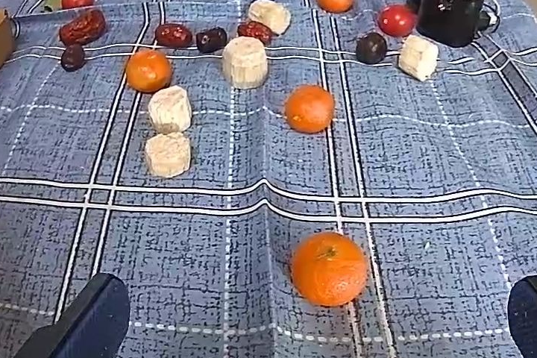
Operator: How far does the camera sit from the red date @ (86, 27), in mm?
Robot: 357mm.
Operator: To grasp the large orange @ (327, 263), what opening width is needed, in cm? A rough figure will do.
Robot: 4cm.
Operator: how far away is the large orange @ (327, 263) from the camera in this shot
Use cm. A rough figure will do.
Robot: 21cm.
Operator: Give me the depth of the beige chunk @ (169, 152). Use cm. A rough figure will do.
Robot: 26cm.
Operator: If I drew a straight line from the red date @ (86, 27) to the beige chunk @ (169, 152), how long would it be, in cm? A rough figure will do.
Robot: 18cm.
